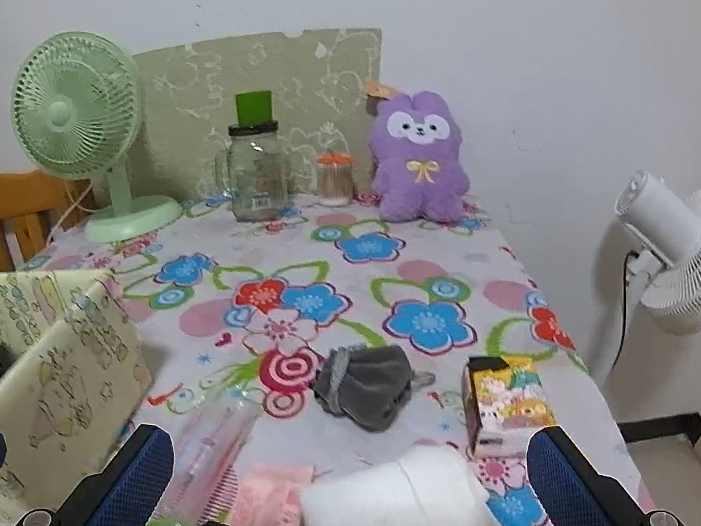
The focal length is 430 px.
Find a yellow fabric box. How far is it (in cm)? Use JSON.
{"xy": [26, 381], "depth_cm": 16.7}
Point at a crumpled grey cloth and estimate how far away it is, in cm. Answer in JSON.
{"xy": [370, 384], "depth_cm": 25.7}
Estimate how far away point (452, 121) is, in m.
0.596
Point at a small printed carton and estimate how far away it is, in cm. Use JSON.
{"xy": [506, 405], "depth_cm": 24.6}
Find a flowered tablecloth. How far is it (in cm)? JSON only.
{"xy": [422, 263], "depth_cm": 47.2}
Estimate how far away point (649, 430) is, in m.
1.035
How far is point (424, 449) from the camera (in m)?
0.216
